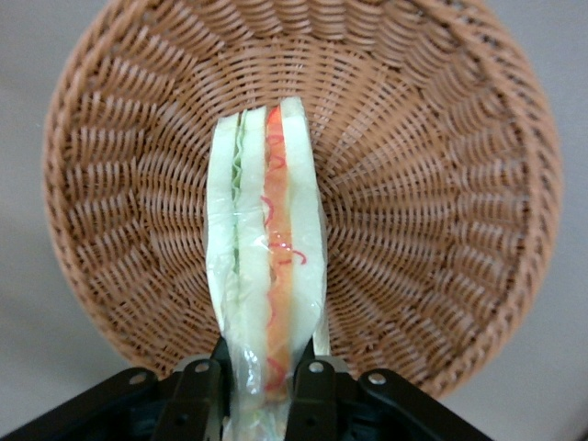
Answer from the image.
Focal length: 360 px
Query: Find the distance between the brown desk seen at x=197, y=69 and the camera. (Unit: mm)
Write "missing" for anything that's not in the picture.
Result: missing
Query: Please verify whether the lens is less than 300mm from the sandwich seen at x=266, y=277. Write "missing" for anything that's not in the picture.
Result: yes
